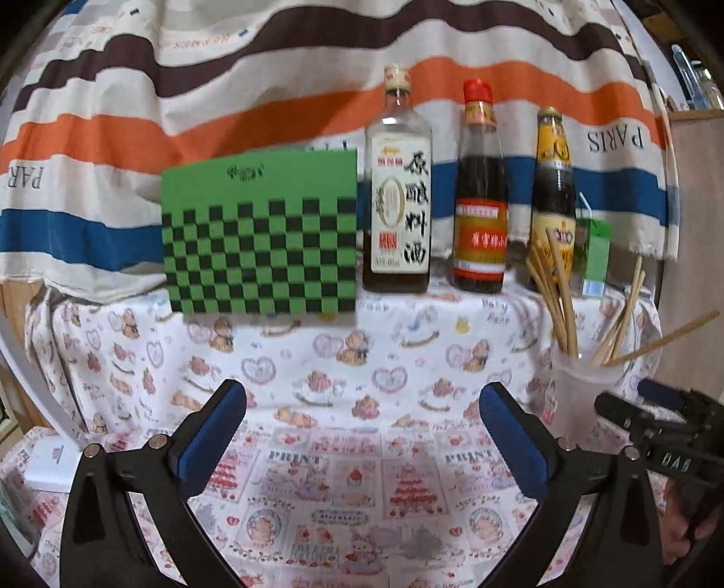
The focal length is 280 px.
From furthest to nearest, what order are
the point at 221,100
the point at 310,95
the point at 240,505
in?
the point at 310,95 > the point at 221,100 > the point at 240,505

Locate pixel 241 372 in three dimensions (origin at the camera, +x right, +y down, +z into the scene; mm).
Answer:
(-123, 73, 262)

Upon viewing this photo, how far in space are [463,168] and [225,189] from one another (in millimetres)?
244

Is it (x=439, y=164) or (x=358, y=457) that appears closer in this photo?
(x=358, y=457)

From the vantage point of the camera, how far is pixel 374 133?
9.46 inches

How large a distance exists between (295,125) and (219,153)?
0.100 m

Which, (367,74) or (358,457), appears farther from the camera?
(367,74)

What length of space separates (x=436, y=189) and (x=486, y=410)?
0.257 m

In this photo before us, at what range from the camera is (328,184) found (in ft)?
0.649

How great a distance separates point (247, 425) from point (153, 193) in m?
0.298

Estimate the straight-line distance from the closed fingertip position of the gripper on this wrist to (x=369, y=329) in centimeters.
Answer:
13.1

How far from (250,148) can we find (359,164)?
0.454 feet

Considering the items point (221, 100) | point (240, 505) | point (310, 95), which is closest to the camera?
point (240, 505)

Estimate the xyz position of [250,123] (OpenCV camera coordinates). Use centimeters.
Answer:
(-12.4, -20.2, 24.9)

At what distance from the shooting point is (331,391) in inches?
10.91

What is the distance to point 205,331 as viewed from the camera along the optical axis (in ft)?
0.814

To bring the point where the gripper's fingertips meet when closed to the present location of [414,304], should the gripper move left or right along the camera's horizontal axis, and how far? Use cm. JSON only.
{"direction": "right", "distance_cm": 5.2}

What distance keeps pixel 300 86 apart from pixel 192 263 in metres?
0.232

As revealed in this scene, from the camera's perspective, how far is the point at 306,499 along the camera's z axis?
0.191 meters

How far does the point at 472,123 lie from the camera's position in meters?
0.249

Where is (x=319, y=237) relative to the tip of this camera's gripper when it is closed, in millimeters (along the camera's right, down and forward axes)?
(-32, -85, 80)

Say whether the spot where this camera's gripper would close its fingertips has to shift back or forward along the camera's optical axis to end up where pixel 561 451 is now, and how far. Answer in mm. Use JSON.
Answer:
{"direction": "back", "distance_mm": 73}

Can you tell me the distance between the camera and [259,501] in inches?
7.15

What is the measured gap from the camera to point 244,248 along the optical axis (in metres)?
0.208

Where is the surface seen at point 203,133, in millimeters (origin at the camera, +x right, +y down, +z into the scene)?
(-178, -191, 235)

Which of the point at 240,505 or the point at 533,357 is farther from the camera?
the point at 533,357

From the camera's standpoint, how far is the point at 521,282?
1.124ft
